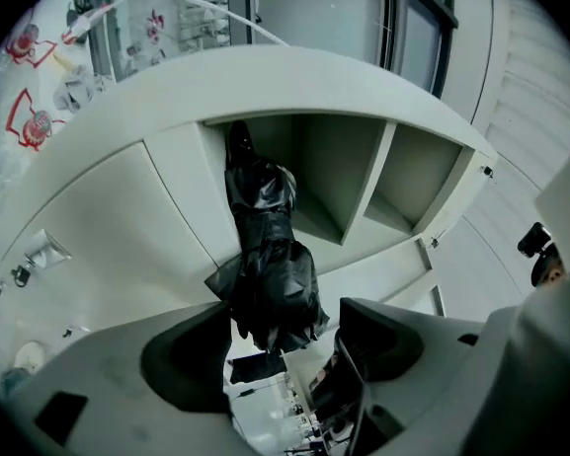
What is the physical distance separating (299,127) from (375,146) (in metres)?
0.31

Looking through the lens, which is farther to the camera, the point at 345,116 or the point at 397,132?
the point at 397,132

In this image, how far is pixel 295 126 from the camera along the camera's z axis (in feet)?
1.32

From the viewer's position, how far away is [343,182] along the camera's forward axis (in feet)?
0.83

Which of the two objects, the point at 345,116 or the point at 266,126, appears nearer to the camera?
the point at 345,116

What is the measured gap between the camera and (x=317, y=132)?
31.1 centimetres

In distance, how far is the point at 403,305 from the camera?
257 millimetres

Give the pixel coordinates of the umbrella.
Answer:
[263, 264]

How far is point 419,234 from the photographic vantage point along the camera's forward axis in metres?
0.31

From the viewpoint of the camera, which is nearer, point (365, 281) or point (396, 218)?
point (365, 281)

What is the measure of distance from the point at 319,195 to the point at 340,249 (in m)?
0.14

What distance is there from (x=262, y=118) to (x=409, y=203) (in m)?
0.47

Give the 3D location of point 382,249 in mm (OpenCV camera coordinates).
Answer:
(226, 49, 307)

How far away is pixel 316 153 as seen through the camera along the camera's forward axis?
335 millimetres

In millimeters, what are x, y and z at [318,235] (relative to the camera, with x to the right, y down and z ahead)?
(73, 16, 318)

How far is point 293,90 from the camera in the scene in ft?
0.20

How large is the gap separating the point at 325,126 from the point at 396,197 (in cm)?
27.5

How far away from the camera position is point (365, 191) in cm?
21.1
